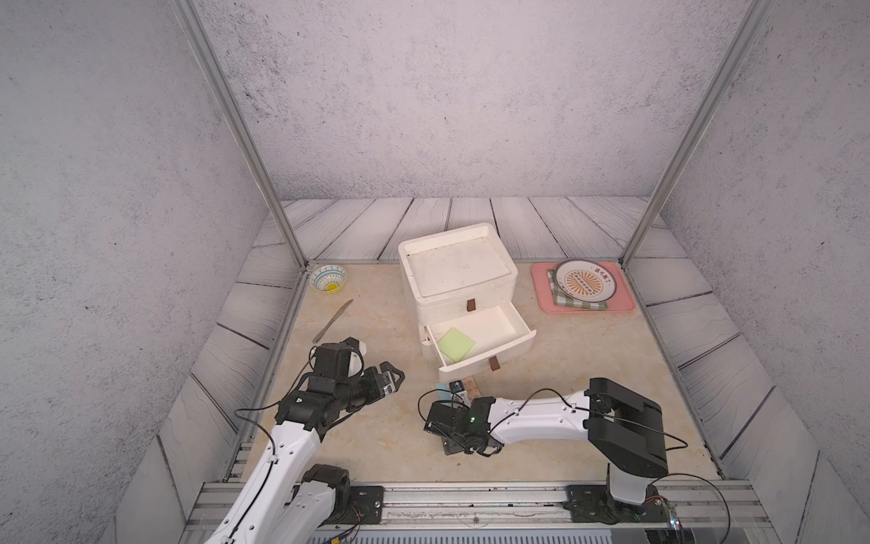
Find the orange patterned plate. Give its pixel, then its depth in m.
(587, 280), 1.160 m
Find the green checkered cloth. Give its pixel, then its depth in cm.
(560, 298), 110.4 cm
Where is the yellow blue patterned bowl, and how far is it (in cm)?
(327, 279), 117.0 cm
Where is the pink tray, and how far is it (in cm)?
(622, 300), 111.2 cm
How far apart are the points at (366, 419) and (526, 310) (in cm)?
57.8
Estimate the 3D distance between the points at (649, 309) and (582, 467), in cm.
60.9
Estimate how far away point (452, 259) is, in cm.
91.6
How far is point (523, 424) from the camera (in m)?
0.54
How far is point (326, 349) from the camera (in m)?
0.60
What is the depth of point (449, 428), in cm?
64.3
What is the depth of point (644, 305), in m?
1.17
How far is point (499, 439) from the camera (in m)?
0.57
